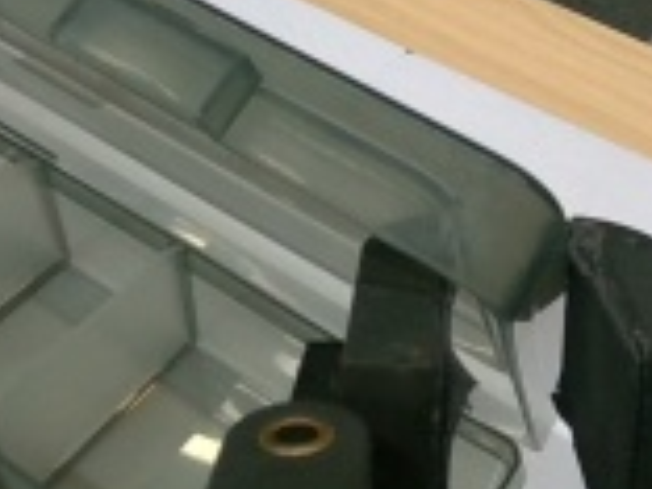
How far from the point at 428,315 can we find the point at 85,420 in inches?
6.74

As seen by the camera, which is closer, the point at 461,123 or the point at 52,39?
the point at 52,39

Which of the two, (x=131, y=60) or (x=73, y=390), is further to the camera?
(x=73, y=390)

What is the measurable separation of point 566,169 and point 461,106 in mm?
47

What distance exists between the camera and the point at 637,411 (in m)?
0.069

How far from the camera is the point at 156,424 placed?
24.4 centimetres

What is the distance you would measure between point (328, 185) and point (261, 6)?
0.302m

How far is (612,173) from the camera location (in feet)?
1.022

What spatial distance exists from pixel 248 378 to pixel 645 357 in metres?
0.191

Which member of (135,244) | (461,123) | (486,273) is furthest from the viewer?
(461,123)

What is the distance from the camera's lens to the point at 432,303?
3.11 inches

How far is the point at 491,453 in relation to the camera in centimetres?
19.8

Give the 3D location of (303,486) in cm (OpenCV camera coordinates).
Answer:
(-0.1, 1.6, 6.2)

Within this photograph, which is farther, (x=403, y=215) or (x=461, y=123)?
(x=461, y=123)

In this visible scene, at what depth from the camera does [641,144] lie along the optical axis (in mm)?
358

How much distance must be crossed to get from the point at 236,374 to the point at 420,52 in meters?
0.192

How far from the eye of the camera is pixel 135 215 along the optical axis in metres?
0.238

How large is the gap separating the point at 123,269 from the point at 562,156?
0.506 ft

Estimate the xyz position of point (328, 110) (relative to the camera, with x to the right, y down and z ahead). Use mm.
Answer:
(0, -12, 83)

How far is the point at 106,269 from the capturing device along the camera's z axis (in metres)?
0.271

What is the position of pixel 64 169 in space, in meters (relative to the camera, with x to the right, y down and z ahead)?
(-0.066, -0.019, 0.243)

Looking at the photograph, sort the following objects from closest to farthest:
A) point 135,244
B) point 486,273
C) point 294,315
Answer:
1. point 486,273
2. point 294,315
3. point 135,244

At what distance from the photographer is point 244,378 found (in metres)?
0.252
